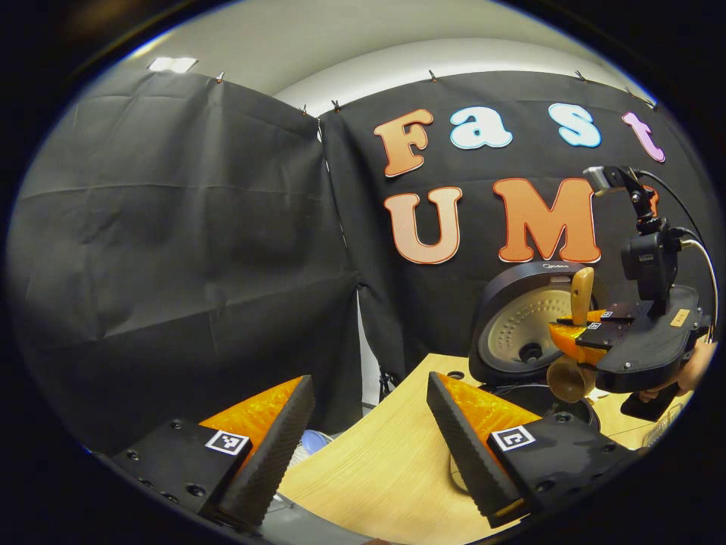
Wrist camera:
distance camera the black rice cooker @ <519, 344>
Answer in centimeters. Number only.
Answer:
33.5
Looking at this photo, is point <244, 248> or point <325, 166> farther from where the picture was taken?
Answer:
point <325, 166>
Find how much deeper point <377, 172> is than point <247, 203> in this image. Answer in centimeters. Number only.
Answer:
31.3
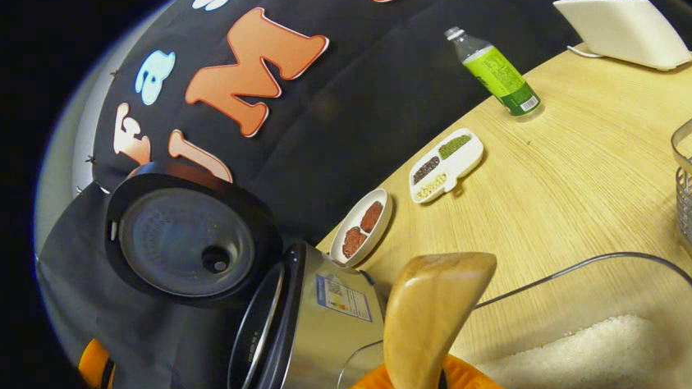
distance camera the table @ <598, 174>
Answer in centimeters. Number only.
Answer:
16.6
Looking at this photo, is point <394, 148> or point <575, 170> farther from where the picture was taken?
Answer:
point <394, 148>
